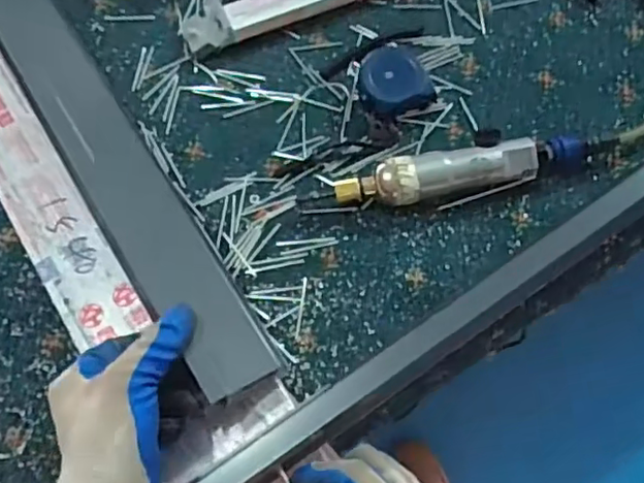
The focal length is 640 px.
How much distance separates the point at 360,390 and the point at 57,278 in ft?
0.857

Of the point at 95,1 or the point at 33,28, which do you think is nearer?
the point at 33,28

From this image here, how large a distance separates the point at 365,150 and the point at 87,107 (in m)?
0.246

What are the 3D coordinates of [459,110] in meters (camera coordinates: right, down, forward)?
(0.132, -0.125, 0.608)

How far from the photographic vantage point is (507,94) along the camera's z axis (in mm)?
613

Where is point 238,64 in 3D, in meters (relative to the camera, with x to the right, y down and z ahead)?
(-0.083, -0.176, 0.636)

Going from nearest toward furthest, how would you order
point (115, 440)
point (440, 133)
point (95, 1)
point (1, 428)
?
point (115, 440), point (1, 428), point (440, 133), point (95, 1)

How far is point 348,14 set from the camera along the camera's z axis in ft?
2.148

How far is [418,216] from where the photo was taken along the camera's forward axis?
57.4 centimetres

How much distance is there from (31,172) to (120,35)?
191 mm

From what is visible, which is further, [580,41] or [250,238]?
[580,41]

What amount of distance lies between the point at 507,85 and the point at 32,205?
17.59 inches

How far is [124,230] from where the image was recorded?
468 millimetres

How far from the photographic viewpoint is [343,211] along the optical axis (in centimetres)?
57.7

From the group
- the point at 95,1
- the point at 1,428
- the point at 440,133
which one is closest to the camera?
the point at 1,428

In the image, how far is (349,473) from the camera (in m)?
0.387

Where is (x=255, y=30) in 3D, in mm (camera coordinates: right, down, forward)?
(-66, -209, 633)

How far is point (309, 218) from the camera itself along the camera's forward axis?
0.576 meters

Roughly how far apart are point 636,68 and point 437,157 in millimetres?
237

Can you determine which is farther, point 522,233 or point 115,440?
point 522,233

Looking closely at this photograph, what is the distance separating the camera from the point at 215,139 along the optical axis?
608 millimetres

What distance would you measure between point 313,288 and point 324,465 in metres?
0.182

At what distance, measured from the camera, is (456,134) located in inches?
23.59
